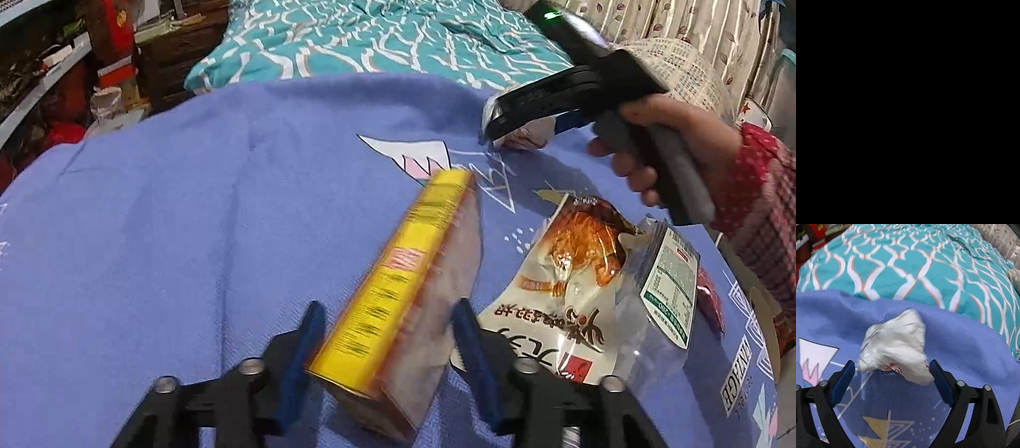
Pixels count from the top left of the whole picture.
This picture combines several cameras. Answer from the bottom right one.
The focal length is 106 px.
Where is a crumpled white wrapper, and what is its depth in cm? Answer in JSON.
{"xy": [894, 348], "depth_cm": 8.9}
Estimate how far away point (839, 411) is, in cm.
10.8
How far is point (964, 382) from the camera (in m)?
0.064
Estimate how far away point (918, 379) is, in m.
0.093
